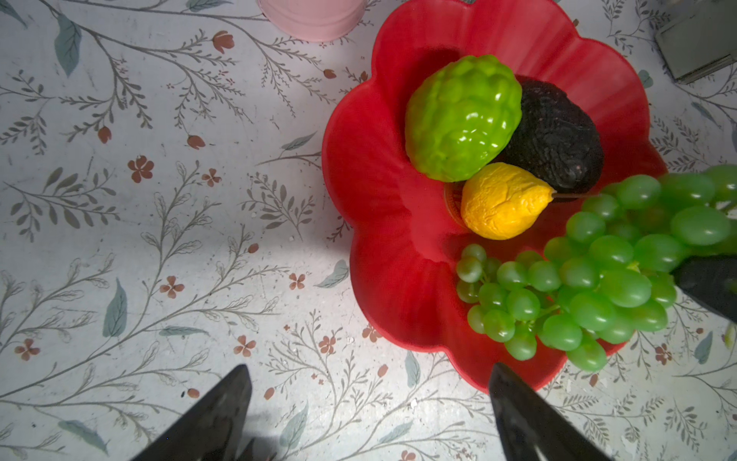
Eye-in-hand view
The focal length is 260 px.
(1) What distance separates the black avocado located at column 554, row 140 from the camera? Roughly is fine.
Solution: about 18 cm
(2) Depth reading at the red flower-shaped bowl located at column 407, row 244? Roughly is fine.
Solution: about 20 cm
